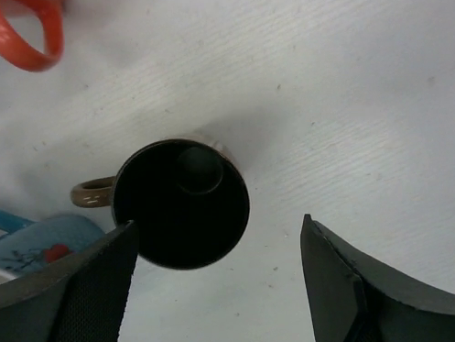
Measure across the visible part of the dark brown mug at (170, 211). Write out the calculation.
Actual span ~ 6.5 cm
Endpoints: (136, 152), (201, 266)
Span in the image = sqrt((201 - 136)**2 + (266 - 152)**2) = 131 px
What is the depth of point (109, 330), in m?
0.106
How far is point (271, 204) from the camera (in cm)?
26.3
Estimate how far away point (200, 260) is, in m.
0.184
